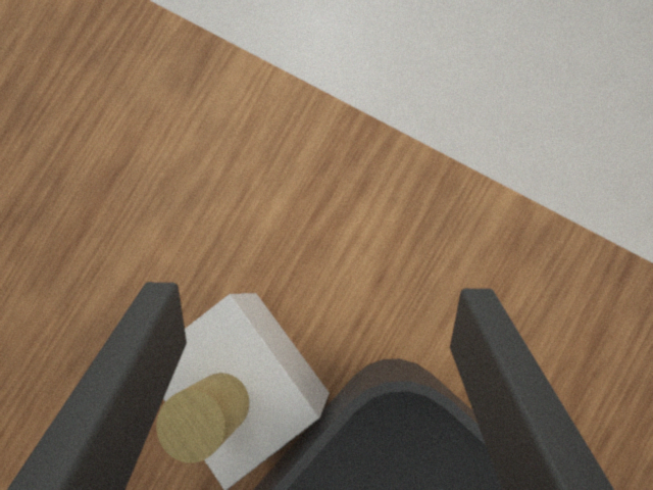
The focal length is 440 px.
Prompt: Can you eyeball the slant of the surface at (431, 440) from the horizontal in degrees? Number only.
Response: 0

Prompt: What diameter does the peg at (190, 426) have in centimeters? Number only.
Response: 3.5

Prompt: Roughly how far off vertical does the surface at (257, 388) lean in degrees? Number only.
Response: 90

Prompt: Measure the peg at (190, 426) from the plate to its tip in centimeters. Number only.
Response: 4.5

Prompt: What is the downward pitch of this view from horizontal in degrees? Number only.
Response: 82

